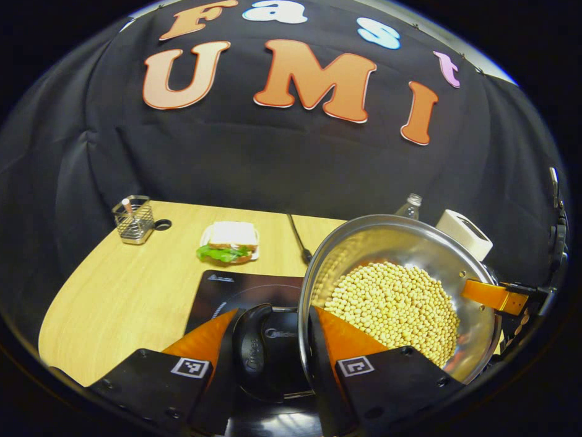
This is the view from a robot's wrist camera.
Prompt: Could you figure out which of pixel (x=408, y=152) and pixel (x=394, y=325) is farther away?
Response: I'd go with pixel (x=408, y=152).

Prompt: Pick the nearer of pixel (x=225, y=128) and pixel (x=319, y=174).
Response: Closer: pixel (x=225, y=128)

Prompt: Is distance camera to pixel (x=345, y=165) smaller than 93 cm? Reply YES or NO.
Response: YES

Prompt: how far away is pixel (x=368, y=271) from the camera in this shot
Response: Estimated at 21.3 cm.

